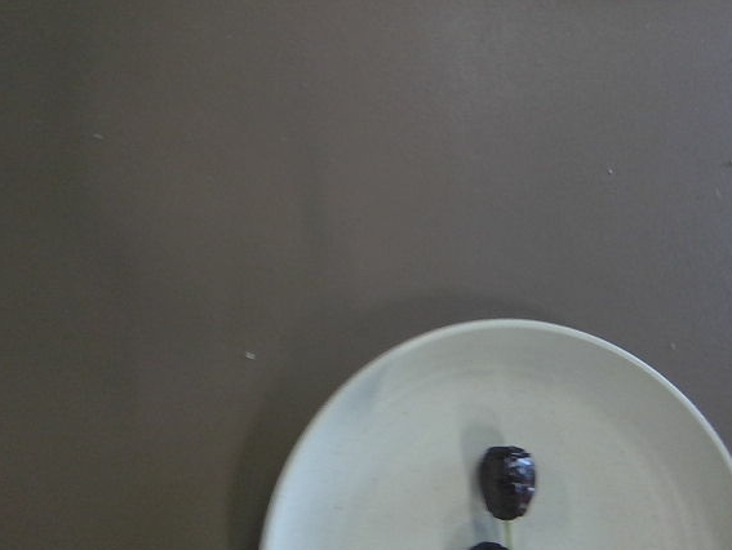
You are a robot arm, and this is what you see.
point (415, 71) depth (from camera)	270 mm
distance between point (271, 418) and point (415, 71)	164 mm
point (678, 271) range from camera	271 mm
real distance point (296, 323) to point (678, 271)	173 mm
point (296, 323) distance to camera	253 mm
